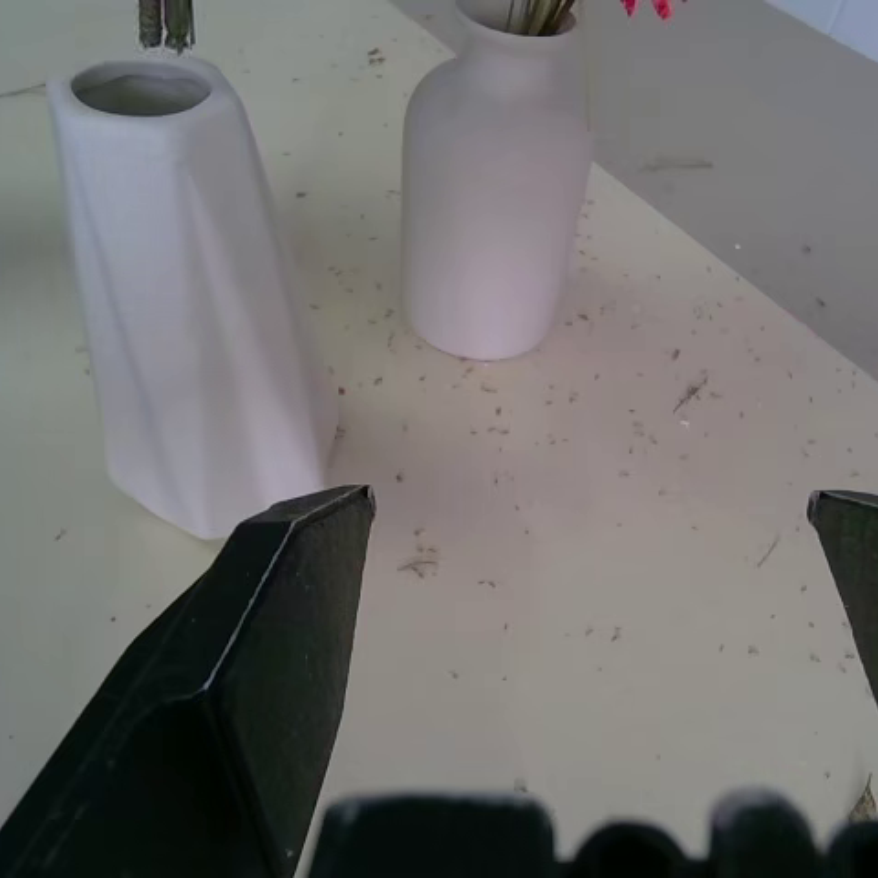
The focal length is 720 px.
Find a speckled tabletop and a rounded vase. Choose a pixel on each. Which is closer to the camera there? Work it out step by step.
Speckled tabletop: at (727, 476), depth ≈ 32.6 cm
Rounded vase: at (494, 182), depth ≈ 27.2 cm
Depths: 27.2 < 32.6
Answer: rounded vase
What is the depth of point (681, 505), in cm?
31.1
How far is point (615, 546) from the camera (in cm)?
29.0
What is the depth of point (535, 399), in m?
0.33
